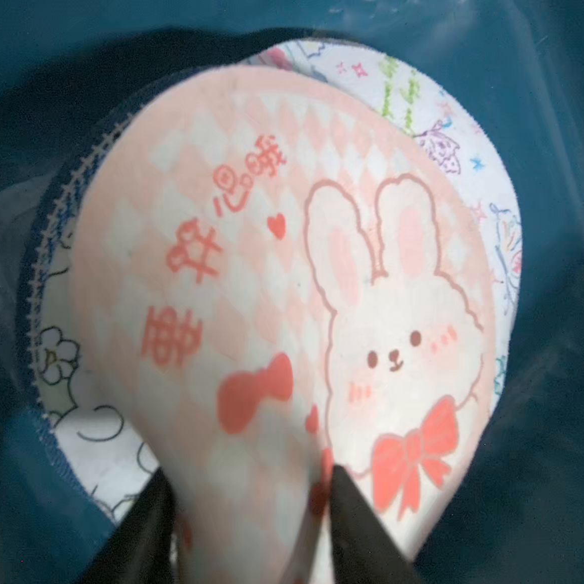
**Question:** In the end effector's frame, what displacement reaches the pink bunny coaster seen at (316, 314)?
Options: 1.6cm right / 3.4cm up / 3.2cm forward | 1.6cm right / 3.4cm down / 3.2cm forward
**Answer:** 1.6cm right / 3.4cm up / 3.2cm forward

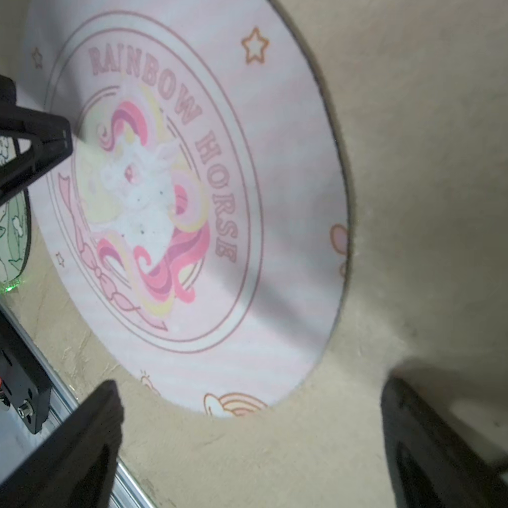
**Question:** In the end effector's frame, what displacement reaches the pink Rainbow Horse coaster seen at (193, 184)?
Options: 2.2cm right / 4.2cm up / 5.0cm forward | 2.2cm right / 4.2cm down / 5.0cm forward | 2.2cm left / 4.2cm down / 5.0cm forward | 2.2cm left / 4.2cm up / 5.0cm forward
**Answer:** 2.2cm left / 4.2cm up / 5.0cm forward

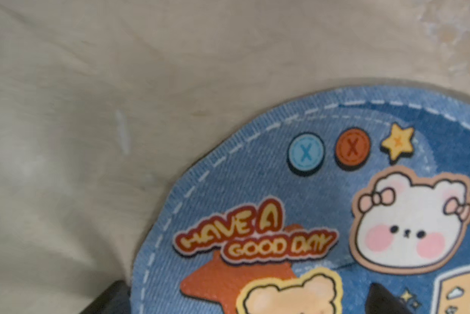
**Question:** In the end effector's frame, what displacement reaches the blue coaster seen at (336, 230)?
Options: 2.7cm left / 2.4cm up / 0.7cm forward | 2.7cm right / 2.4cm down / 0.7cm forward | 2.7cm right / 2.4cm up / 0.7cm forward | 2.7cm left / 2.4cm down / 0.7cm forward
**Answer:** 2.7cm right / 2.4cm up / 0.7cm forward

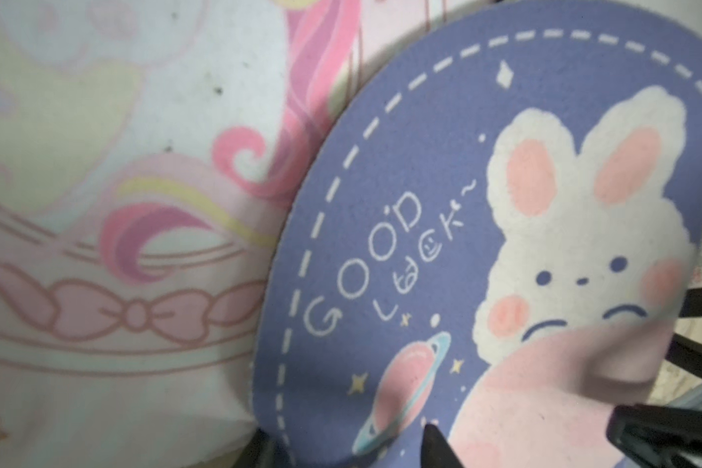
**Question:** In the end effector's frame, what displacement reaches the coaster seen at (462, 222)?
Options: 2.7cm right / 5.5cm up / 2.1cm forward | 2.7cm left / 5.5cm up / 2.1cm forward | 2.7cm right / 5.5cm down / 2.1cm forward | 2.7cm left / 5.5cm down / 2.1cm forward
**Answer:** 2.7cm right / 5.5cm up / 2.1cm forward

